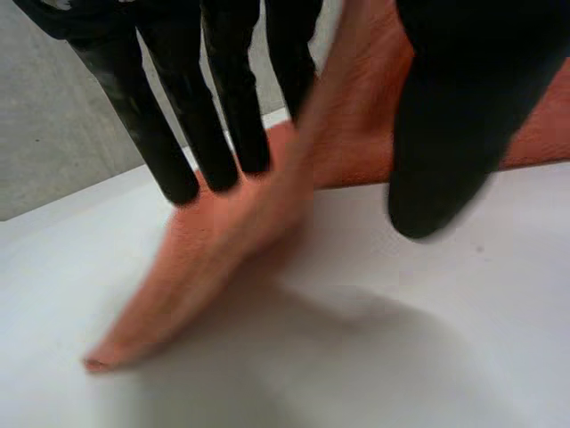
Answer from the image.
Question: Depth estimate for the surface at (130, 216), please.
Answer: 0.324 metres from the camera.

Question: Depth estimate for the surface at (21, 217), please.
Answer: 0.479 metres from the camera.

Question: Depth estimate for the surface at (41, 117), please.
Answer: 0.500 metres from the camera.

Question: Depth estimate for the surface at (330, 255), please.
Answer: 0.181 metres from the camera.

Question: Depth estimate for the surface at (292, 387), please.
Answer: 0.118 metres from the camera.

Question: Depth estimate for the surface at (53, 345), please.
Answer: 0.170 metres from the camera.

